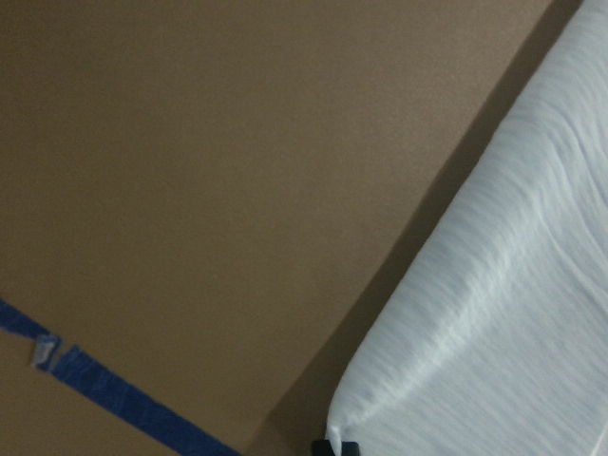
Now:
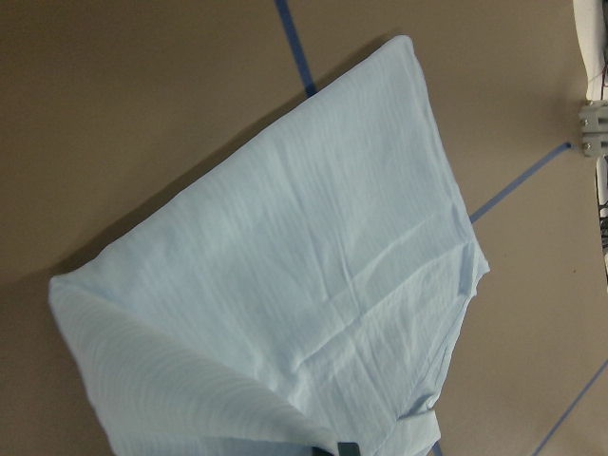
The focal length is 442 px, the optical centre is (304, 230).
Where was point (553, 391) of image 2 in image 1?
out of view
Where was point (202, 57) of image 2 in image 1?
out of view
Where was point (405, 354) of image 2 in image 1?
out of view
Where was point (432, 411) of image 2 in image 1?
out of view
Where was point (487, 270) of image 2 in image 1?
out of view
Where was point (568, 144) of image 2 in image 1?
out of view
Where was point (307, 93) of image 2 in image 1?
out of view
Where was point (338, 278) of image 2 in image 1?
out of view
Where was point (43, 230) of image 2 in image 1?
[478, 42]
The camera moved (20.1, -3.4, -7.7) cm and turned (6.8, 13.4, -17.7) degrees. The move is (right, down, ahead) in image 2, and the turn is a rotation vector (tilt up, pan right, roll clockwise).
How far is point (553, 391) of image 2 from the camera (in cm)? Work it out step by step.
In image 1: out of view, so can't triangulate
Depth by eye: about 64.9 cm
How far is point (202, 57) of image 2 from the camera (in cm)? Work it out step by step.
In image 1: out of view, so can't triangulate
Depth by eye: about 30.7 cm
